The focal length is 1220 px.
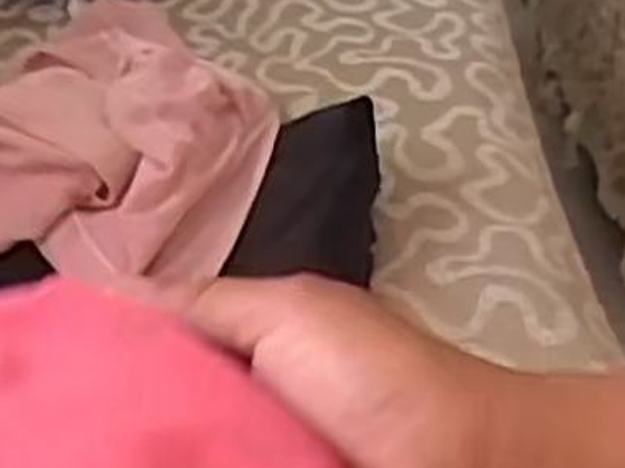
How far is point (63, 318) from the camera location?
0.35 m

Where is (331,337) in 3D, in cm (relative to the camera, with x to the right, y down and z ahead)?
(0.6, 2.7, 32.3)

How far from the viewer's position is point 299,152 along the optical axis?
651 millimetres

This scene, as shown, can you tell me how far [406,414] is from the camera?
0.31 meters

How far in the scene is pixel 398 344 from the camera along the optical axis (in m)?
0.32

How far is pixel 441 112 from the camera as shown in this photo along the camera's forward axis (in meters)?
0.73

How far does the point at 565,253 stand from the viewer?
2.083 feet

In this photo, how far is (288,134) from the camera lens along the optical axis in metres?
0.67

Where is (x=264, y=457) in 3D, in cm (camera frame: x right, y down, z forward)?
(-1.1, 5.3, 29.3)

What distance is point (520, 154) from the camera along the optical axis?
0.71 meters

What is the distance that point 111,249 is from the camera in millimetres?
590
